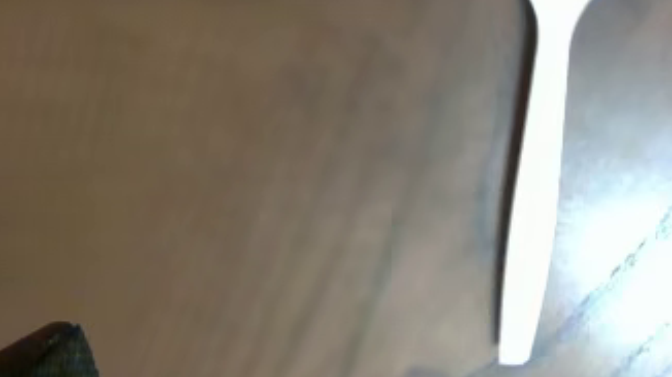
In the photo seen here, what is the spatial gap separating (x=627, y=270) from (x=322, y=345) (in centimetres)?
8.8

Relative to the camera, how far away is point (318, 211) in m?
0.178

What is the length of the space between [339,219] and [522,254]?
0.050 meters

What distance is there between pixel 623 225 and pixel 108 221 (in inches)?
5.39

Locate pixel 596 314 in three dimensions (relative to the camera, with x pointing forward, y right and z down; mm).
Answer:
(187, 74, 35)

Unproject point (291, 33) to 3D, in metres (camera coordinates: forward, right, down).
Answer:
(0.158, -0.010, -0.037)

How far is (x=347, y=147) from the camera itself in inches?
6.69

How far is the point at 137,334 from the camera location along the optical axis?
0.198m

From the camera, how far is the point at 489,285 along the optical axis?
185 mm

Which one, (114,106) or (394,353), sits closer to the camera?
(114,106)

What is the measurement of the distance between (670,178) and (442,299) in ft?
0.227

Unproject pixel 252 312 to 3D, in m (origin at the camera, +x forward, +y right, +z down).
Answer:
(0.192, -0.023, 0.034)

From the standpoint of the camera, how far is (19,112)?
0.561ft

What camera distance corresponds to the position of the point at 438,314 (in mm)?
190

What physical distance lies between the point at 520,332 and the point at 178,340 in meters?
0.097

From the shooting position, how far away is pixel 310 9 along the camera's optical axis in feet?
0.511

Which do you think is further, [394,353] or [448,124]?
[394,353]

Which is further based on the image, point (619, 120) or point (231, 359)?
point (231, 359)

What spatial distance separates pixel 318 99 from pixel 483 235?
5.7cm

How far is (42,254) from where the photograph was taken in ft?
0.618

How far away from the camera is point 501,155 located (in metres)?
0.168
